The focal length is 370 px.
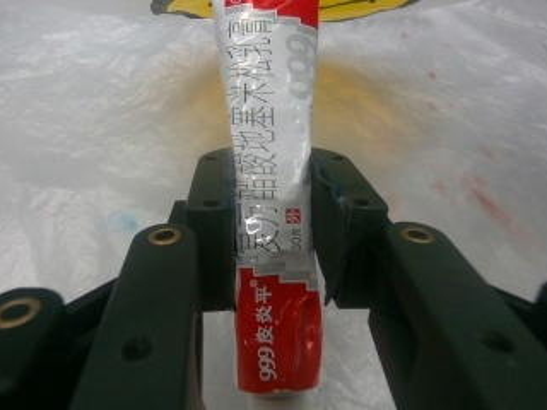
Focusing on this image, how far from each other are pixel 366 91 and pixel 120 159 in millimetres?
127

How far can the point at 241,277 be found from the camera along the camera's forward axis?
9.3cm

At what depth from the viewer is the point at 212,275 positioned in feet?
0.28

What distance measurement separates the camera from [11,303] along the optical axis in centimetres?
6.0

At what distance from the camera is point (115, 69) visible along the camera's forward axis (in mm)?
181

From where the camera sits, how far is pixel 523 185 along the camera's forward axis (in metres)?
0.17

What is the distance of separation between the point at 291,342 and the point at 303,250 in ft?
0.07

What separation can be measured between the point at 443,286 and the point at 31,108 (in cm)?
17.6

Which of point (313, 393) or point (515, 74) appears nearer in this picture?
point (313, 393)

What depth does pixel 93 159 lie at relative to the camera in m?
0.15

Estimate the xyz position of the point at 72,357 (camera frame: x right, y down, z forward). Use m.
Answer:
(-0.035, 0.027, 0.062)

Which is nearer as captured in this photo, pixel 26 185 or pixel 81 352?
pixel 81 352

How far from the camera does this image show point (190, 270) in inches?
2.65

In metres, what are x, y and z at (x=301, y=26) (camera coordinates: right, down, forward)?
(0.007, -0.047, 0.099)

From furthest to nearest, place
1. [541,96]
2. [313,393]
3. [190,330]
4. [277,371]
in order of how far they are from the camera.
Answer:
[541,96]
[313,393]
[277,371]
[190,330]

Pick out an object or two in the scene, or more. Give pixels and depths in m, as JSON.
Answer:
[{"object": "red-and-white printed ointment tube", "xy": [272, 212], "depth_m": 0.097}]

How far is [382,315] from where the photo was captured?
80mm
